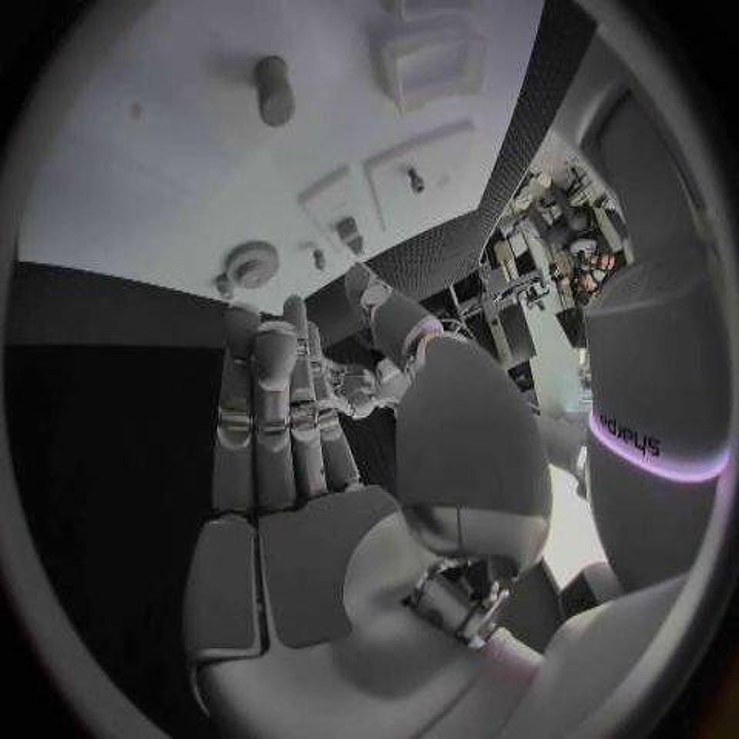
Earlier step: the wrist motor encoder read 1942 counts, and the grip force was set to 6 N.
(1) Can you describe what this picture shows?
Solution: A grey robotic hand with jointed fingers reaches toward a pale tabletop holding several small parts and shallow trays, with a robot arm and a cluttered room off to the right.
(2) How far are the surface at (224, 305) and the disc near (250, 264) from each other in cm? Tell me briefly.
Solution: Best guess: 10.1 cm.
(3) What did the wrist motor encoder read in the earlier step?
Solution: The wrist motor encoder read 1942 counts.
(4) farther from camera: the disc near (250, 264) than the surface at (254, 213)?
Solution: Yes.
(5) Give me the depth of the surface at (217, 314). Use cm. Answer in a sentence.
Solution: It's 26.0 cm away.
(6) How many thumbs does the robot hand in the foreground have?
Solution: One thumb
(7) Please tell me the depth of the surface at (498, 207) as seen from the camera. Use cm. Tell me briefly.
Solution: Close to 28.5 cm.
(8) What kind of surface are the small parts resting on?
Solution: A pale, smooth tabletop
